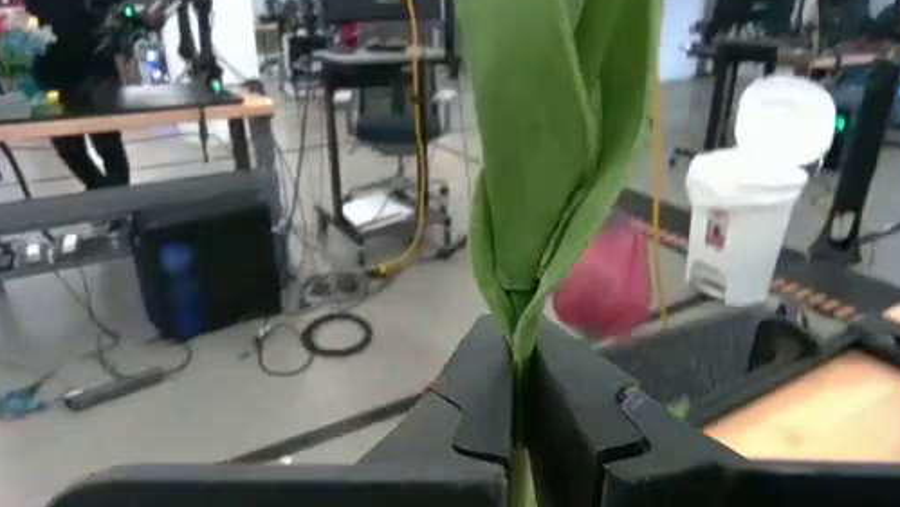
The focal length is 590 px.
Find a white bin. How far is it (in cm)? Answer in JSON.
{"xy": [749, 177], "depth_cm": 237.4}
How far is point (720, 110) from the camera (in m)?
4.07
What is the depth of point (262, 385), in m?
2.04
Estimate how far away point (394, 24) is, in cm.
273.0
